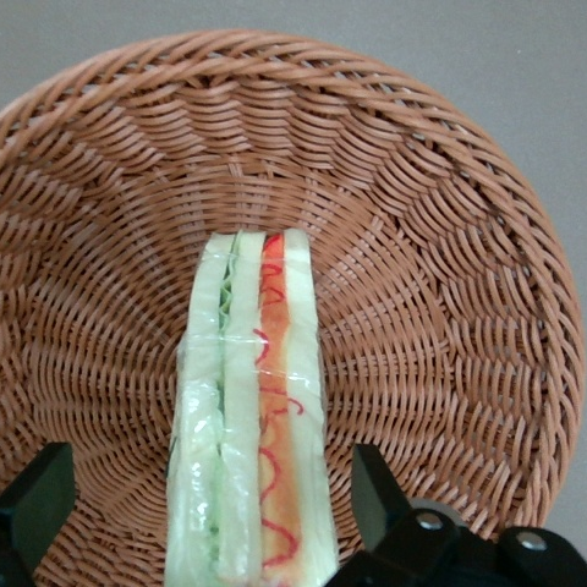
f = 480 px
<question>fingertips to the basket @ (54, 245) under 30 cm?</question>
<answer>Yes</answer>
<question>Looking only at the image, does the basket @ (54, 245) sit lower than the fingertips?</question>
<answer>No</answer>
